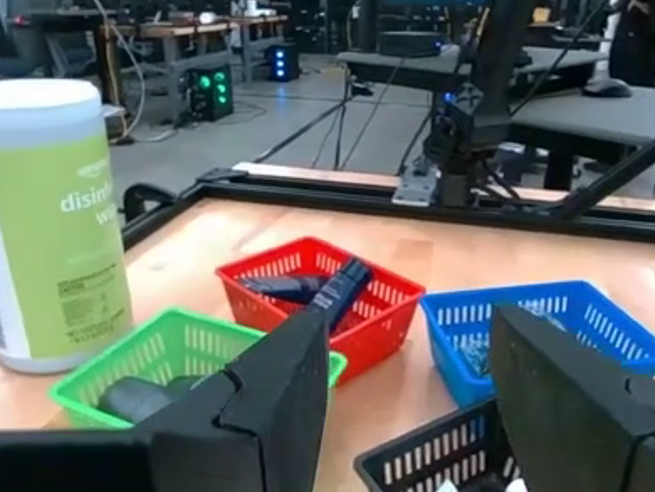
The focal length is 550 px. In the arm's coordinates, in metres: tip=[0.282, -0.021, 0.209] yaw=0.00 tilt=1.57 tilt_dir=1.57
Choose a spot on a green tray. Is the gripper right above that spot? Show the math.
Green tray: pixel (187, 343)
Going straight down, the gripper lands: below the picture
Gap right in the picture ≈ -0.138 m
Gap up in the picture ≈ 0.277 m
Picture right, in the arm's axes = (cos(yaw), sin(yaw)) = (cos(0.00), sin(0.00)) = (1.000, 0.000)
Picture up, in the arm's axes = (-sin(yaw), cos(yaw)) = (0.000, 1.000)
Move = gap right × picture right + gap up × picture up = -0.138 × (1.000, 0.000) + 0.277 × (0.000, 1.000) = (-0.138, 0.277) m
Goal = tip + move = (0.282, -0.021) + (-0.138, 0.277) = (0.144, 0.256) m
Distance to move = √((-0.138)² + 0.277²) = 0.309 m
Lined up (within 0.02 m)? 0.309 ≥ 0.02, so no
